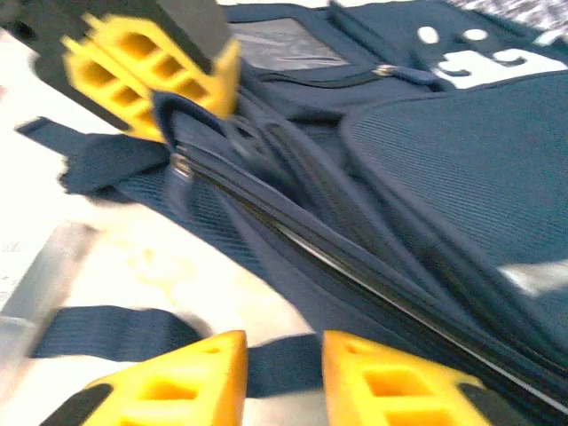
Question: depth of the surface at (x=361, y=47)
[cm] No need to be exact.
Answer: 27 cm

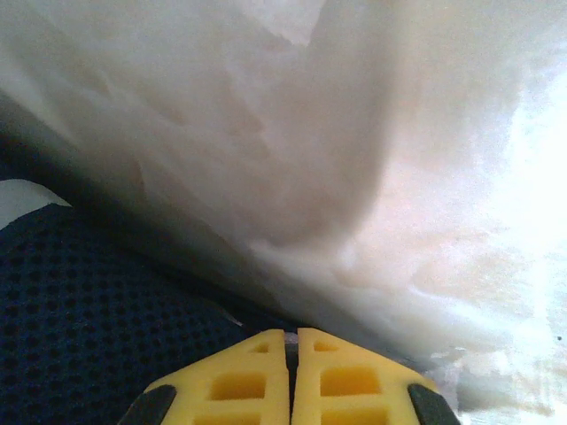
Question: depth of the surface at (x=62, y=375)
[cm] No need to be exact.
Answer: 8 cm

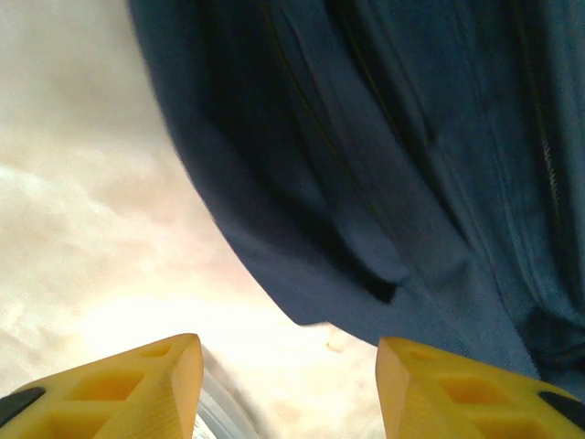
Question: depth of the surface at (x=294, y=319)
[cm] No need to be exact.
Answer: 19 cm

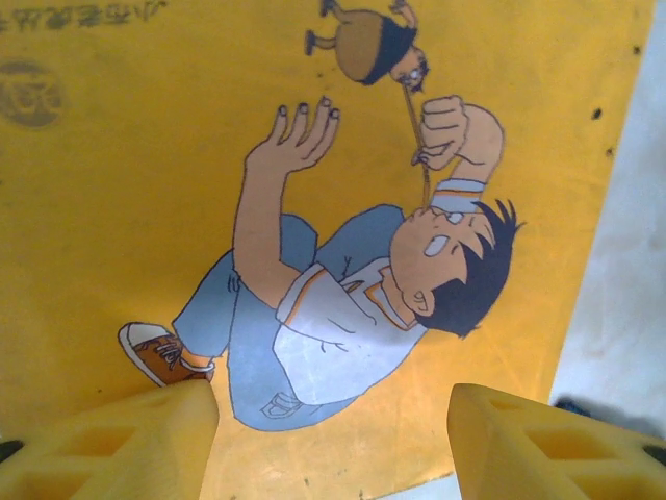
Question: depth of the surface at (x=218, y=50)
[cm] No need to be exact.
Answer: 7 cm

